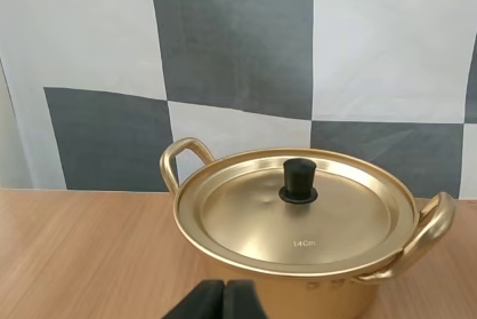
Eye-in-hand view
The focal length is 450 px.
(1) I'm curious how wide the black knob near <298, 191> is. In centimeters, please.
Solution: 2.0 cm
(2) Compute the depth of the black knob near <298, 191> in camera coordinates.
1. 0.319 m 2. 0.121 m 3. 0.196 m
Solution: 1
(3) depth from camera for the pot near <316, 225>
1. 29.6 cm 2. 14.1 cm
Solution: 1
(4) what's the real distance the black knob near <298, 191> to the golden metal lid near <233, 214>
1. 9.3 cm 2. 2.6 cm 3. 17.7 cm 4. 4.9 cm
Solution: 4
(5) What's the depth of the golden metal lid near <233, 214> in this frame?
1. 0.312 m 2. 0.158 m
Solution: 1
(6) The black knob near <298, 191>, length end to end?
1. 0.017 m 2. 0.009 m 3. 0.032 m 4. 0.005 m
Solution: 3
